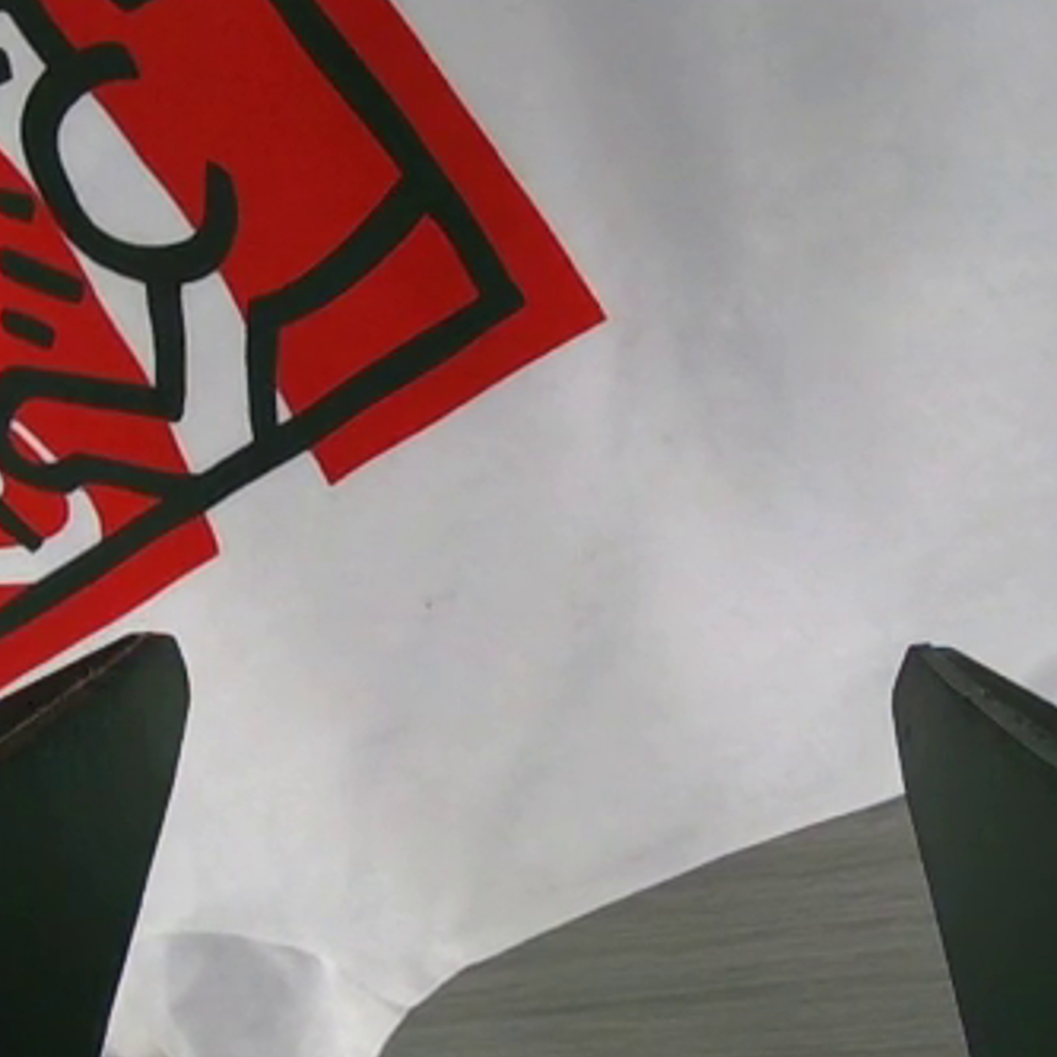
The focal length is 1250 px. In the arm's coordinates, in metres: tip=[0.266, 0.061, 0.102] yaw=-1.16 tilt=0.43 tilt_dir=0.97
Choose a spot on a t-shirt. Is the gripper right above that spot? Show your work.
T-shirt: at (560, 255)
Spot straight below the gripper: (655, 376)
Offset right in the image ≈ -0.018 m
Offset up in the image ≈ 0.022 m
Image right, in the arm's axes = (cos(yaw), sin(yaw)) = (cos(-1.16), sin(-1.16)) = (0.399, -0.917)
Image up, in the arm's axes = (-sin(yaw), cos(yaw)) = (0.917, 0.399)
Move = offset right × image right + offset up × image up = -0.018 × (0.399, -0.917) + 0.022 × (0.917, 0.399) = (0.013, 0.025) m
Goal = tip + move = (0.266, 0.061) + (0.013, 0.025) = (0.279, 0.086) m
Length of the move = √(0.013² + 0.025²) = 0.028 m
Lined up (within 0.02 m)? 0.028 ≥ 0.02, so no
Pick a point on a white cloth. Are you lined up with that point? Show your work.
White cloth: at (1033, 147)
Spot straight below the gripper: (655, 376)
Offset right in the image ≈ 0.057 m
Offset up in the image ≈ 0.045 m
Image right, in the arm's axes = (cos(yaw), sin(yaw)) = (cos(-1.16), sin(-1.16)) = (0.399, -0.917)
Image up, in the arm's axes = (-sin(yaw), cos(yaw)) = (0.917, 0.399)
Move = offset right × image right + offset up × image up = 0.057 × (0.399, -0.917) + 0.045 × (0.917, 0.399) = (0.064, -0.034) m
Goal = tip + move = (0.266, 0.061) + (0.064, -0.034) = (0.330, 0.027) m
Length of the move = √(0.064² + (-0.034)²) = 0.072 m
Lined up (within 0.02 m)? 0.072 ≥ 0.02, so no
